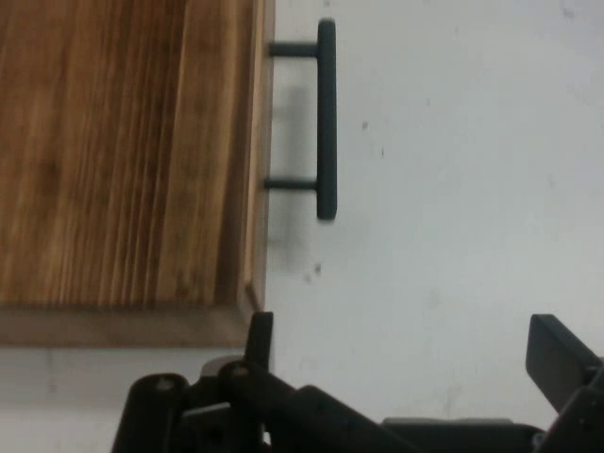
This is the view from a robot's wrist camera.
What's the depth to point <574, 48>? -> ~56.0 centimeters
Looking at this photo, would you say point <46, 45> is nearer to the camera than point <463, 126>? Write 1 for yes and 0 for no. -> 1
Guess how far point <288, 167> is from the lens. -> ~51.8 centimeters
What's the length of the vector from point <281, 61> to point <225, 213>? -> ~26.2 centimeters
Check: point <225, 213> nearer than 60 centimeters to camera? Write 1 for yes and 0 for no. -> 1
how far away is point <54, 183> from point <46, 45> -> ~10.6 centimeters
